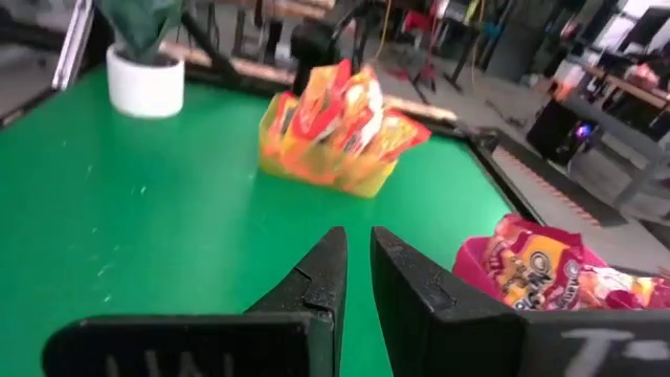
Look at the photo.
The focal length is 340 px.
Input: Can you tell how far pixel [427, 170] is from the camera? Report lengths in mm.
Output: 598 mm
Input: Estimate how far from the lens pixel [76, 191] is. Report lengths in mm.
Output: 347 mm
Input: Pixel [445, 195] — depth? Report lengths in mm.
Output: 548 mm
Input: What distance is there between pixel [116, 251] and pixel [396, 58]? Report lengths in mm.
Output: 4343 mm
